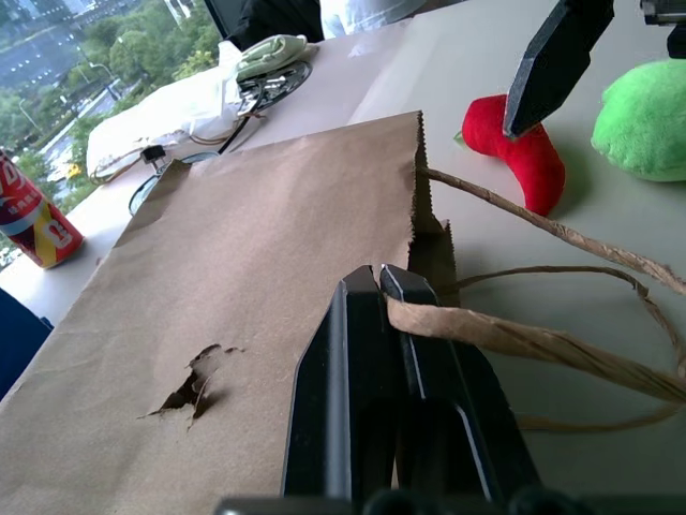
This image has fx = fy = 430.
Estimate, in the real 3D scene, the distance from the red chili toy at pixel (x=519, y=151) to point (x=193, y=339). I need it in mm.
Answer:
That's roughly 220 mm.
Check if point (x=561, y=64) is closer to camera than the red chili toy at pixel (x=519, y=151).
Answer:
yes
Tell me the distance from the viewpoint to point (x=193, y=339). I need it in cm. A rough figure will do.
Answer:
Its depth is about 14 cm.
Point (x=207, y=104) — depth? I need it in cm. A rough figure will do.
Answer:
Estimated at 59 cm.
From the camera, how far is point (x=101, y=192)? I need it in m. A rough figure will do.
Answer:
Close to 0.63 m.
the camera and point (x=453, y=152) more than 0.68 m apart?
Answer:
no
